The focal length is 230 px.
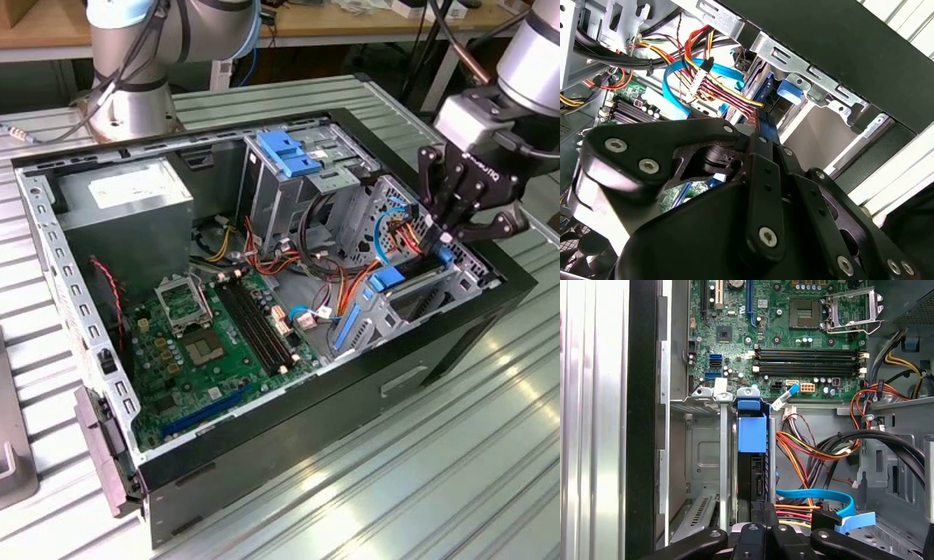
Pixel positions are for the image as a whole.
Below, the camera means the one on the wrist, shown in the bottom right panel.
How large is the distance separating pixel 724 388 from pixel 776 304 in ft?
0.521

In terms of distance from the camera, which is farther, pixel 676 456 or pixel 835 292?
pixel 835 292

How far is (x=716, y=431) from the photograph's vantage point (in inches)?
12.87

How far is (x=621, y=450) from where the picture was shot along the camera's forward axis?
0.328 meters

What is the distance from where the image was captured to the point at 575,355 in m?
0.329

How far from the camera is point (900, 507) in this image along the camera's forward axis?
0.253 meters

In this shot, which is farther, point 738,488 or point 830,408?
point 830,408

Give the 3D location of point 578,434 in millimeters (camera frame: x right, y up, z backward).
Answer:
(-241, -16, -327)

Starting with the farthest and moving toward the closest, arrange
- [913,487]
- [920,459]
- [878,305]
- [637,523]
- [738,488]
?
[878,305], [913,487], [920,459], [738,488], [637,523]

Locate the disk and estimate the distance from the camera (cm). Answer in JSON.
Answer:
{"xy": [752, 470], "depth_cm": 17.7}

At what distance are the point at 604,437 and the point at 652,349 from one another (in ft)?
0.762

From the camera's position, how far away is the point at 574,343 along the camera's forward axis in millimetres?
329

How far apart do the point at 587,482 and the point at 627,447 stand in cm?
23.6

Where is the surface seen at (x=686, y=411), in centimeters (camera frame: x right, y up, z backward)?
(-7.6, 1.4, -28.8)

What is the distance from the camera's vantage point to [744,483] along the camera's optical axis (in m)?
0.176

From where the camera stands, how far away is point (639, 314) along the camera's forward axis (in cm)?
15.6

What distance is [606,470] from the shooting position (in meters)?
0.327

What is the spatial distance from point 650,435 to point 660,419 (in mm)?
13
